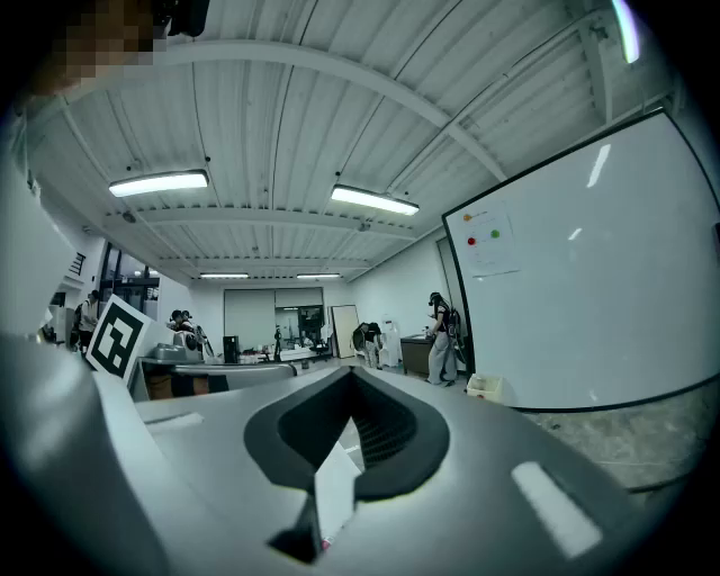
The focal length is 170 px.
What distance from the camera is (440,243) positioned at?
3.19 meters

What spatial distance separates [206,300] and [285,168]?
4.60m

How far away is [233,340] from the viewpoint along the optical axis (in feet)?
13.26

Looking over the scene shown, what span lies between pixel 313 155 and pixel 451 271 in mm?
2892

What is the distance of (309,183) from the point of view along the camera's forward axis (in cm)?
182.1

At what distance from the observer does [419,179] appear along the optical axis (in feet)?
6.36

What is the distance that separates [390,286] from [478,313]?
3709 millimetres

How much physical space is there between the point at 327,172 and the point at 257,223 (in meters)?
1.17

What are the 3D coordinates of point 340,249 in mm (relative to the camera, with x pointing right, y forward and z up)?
(-422, 3808, 834)

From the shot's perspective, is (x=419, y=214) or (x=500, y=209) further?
(x=419, y=214)

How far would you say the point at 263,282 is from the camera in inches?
174.29

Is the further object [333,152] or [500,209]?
[333,152]

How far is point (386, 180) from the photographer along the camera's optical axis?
6.309 ft

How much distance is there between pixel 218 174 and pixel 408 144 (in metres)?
2.04

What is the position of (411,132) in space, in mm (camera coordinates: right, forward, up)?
(501, 1253, 1467)

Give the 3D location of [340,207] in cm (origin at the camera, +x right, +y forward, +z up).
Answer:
(-27.1, 236.0, 115.1)

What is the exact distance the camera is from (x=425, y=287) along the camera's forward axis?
345.2 cm

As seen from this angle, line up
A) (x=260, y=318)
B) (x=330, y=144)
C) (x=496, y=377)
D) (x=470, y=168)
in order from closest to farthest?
(x=496, y=377), (x=330, y=144), (x=470, y=168), (x=260, y=318)

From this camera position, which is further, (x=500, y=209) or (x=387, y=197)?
(x=387, y=197)

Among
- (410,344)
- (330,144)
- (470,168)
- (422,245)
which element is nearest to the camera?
(330,144)

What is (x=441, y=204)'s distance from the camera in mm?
2481

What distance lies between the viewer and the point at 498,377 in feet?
1.67

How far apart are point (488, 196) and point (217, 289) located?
5819mm
